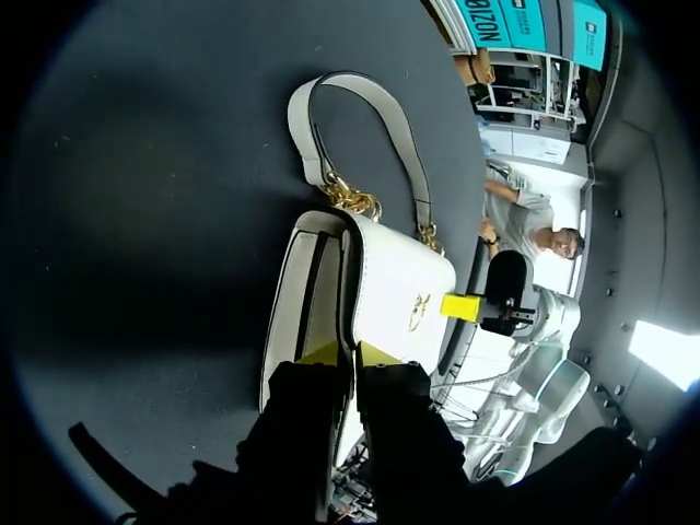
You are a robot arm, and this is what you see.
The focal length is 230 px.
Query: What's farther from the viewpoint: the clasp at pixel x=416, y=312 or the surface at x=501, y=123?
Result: the surface at x=501, y=123
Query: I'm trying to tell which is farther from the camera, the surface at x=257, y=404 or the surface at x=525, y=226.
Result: the surface at x=525, y=226
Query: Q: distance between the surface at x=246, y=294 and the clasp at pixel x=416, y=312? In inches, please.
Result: 5 inches
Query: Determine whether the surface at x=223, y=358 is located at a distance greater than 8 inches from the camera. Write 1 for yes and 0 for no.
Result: 0
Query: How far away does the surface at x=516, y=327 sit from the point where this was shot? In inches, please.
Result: 9 inches
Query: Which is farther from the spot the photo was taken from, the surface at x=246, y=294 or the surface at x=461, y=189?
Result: the surface at x=461, y=189
